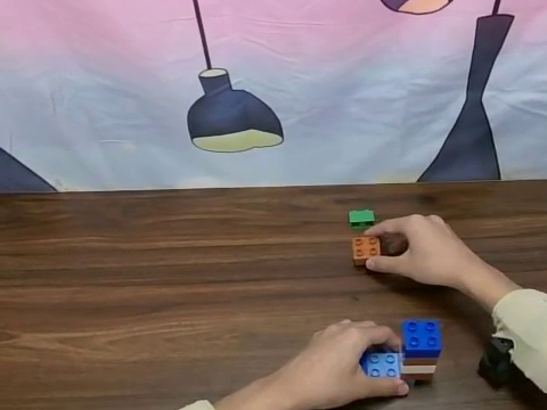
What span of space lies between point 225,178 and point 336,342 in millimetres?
340

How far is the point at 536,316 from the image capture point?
0.449 m

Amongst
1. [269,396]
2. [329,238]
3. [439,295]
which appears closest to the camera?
[269,396]

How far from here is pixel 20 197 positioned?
80.1 centimetres

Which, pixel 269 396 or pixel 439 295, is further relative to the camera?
pixel 439 295

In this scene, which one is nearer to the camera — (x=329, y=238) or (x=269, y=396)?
(x=269, y=396)

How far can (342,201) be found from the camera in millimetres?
725

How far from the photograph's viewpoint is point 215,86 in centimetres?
59.8

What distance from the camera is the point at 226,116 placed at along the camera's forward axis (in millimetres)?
632

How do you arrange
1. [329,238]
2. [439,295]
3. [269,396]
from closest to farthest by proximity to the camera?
[269,396] < [439,295] < [329,238]

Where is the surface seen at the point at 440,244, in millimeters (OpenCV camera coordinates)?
(175, 47, 547)

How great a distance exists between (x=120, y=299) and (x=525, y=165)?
1.799 feet

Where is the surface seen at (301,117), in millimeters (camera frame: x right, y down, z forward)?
(34, -116, 636)

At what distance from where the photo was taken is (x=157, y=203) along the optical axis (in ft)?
2.519

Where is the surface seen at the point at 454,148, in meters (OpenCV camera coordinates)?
(0.237, -0.082, 0.678)

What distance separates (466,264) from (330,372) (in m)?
0.184

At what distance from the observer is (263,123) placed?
64.2 centimetres

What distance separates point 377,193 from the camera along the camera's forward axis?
73.8 cm

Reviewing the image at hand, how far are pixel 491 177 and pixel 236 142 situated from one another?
356 millimetres

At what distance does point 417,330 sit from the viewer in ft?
1.555

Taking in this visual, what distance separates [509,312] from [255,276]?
29.9 centimetres

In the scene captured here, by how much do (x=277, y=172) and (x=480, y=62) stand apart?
30.4cm
